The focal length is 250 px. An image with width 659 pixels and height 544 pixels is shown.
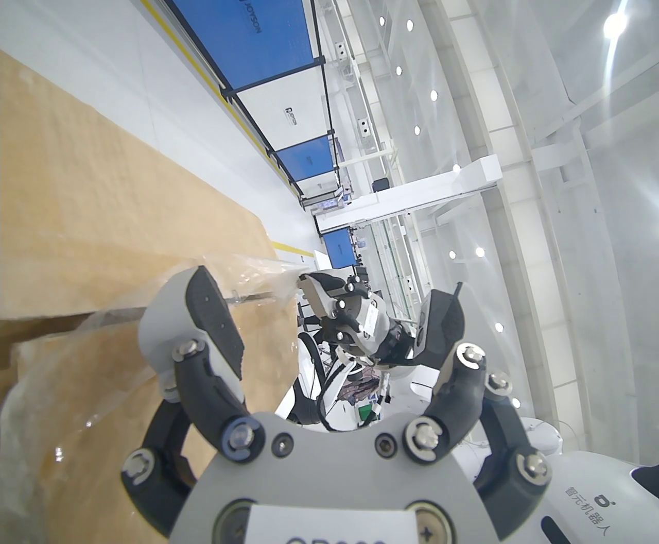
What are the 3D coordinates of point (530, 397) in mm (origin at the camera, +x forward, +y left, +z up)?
(5156, -4250, -2784)

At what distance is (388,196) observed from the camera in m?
5.826

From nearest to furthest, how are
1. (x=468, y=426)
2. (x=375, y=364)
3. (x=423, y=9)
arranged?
(x=468, y=426) → (x=375, y=364) → (x=423, y=9)

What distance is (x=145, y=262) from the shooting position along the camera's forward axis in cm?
12.2

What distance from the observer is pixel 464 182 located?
4.870 metres

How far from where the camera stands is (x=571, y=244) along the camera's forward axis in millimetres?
4174

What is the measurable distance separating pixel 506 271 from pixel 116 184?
618.7cm

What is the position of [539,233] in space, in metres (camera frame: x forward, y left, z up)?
(4.422, -3.774, 0.705)

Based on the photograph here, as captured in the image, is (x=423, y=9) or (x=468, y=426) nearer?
(x=468, y=426)

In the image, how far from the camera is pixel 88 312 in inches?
3.31

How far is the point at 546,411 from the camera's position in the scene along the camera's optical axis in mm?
4831

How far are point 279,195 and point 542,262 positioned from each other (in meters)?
4.870

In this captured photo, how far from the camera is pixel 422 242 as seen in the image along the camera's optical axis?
22.997ft

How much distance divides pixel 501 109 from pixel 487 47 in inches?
49.10

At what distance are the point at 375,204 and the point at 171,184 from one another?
6052mm

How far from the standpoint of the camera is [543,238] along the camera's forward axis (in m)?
4.423

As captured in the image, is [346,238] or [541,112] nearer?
[541,112]

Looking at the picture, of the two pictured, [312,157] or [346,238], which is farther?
[346,238]

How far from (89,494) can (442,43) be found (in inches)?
273.28

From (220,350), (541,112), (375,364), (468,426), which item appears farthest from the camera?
(541,112)

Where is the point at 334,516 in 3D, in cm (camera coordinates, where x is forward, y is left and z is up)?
(4.7, 0.0, -5.0)

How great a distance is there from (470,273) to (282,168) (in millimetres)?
4959

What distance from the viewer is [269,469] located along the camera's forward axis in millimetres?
55
